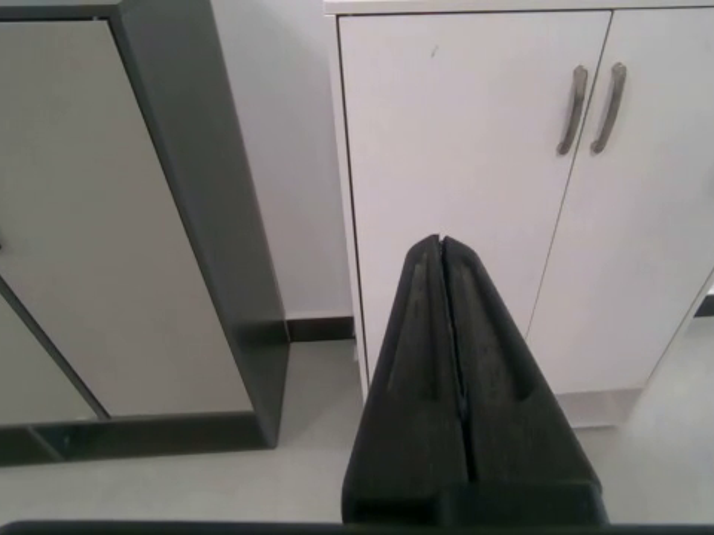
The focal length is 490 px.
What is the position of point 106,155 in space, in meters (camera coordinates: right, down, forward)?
(-0.242, -0.109, 0.497)

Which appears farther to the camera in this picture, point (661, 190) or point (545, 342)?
point (545, 342)

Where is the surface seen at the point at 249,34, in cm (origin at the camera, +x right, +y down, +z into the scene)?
(-14.3, -31.3, 67.0)

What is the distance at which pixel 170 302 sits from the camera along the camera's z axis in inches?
24.83

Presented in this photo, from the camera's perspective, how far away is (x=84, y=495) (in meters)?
0.858

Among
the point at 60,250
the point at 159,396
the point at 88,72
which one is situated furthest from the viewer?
the point at 159,396

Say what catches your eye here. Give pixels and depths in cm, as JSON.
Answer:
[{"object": "cabinet", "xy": [478, 177], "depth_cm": 50.9}]

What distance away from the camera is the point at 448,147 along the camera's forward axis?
0.487 metres

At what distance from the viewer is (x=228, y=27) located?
0.666 meters

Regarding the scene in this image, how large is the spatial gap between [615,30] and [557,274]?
11.54 inches

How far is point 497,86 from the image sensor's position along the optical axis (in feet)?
1.461

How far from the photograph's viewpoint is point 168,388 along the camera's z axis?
751mm

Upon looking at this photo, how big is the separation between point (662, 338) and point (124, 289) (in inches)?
29.55

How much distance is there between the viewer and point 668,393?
0.903 metres

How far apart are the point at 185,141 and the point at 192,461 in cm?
60.0

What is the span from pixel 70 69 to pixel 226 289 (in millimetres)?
304

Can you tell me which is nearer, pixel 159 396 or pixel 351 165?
pixel 351 165

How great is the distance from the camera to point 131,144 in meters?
0.490
